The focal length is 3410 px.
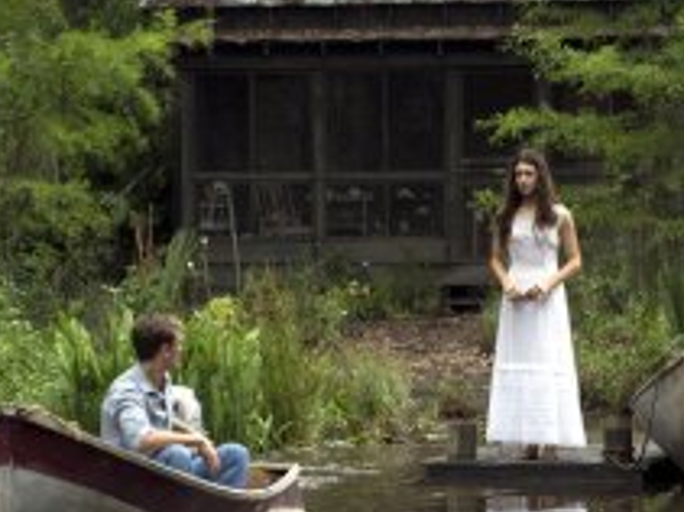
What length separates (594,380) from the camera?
30922 millimetres

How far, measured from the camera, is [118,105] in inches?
1585

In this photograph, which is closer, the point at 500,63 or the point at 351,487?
the point at 351,487

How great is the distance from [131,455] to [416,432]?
12.8 meters

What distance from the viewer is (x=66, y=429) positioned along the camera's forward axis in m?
15.4

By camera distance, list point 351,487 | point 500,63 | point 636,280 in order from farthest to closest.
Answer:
point 500,63 → point 636,280 → point 351,487

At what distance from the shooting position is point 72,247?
3805 centimetres

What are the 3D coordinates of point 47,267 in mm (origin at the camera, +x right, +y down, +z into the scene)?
(-3136, 119, 36164)

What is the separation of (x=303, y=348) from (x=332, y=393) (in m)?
0.91

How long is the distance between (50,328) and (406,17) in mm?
12370

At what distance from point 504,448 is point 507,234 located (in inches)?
64.2

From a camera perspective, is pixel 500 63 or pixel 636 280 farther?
pixel 500 63

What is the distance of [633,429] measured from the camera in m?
23.7

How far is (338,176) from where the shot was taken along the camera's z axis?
144 feet

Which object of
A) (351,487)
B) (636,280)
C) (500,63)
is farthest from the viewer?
(500,63)

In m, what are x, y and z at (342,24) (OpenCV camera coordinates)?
(0.00, -2.89, 42.68)

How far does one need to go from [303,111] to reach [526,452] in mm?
21154

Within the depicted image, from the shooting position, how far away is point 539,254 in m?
23.0

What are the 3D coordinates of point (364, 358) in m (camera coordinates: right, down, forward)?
(0.20, 0.89, 29.69)

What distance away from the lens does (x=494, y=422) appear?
23.2 m

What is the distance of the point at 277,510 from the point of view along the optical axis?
18.4 m

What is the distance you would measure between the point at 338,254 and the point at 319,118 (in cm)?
197
